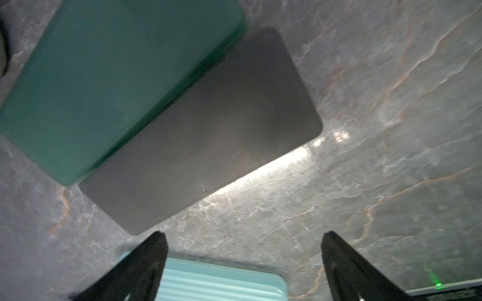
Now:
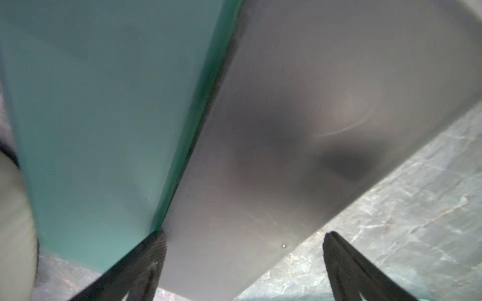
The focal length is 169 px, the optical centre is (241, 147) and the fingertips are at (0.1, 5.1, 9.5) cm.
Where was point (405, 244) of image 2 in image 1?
[278, 229]
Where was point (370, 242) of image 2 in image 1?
[259, 221]
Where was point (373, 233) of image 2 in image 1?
[262, 215]
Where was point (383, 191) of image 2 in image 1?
[275, 186]
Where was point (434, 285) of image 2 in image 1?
[288, 267]
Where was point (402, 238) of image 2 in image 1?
[277, 224]
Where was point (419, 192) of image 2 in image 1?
[293, 194]
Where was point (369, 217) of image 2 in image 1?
[263, 201]
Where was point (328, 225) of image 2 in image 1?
[238, 199]
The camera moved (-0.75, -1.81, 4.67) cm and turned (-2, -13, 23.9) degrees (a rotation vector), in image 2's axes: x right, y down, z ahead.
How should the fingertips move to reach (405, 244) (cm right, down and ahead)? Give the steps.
Same point in image 1: (278, 229)
Lens distortion: small
Without the rotation = (278, 229) rotated by (2, 13, -23.9) degrees = (352, 198)
Parallax in x = 352 - 405 = -53 px
Pixels from centre = 352 - 241 = 111 px
Depth = (focal length × move right - pixels from centre × move ahead) / parallax = (169 × (-0.75) - 111 × 4.67) / (-53) = (-126.75 - 518.37) / (-53) = -645.12 / (-53) = 12.2 cm
Right of the camera ≈ 11.9 cm
Down from the camera ≈ 6.6 cm
Offset = (right, down, depth) - fingertips = (11.9, 6.6, 12.2) - (0.1, 5.1, 9.5) = (11.8, 1.5, 2.7) cm
Between the fingers? no
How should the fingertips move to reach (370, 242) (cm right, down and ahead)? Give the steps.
Same point in image 1: (259, 221)
Lens distortion: small
Without the rotation = (259, 221) rotated by (2, 13, -23.9) degrees = (328, 197)
Parallax in y = 197 - 242 = -45 px
Pixels from centre = 197 - 147 = 50 px
Depth = (focal length × move down - pixels from centre × move ahead) / parallax = (169 × (-1.81) - 50 × 4.67) / (-45) = (-305.89 - 233.5) / (-45) = -539.39 / (-45) = 12.0 cm
Right of the camera ≈ 9.2 cm
Down from the camera ≈ 6.4 cm
Offset = (right, down, depth) - fingertips = (9.2, 6.4, 12.0) - (0.1, 5.1, 9.5) = (9.1, 1.3, 2.5) cm
Between the fingers? no
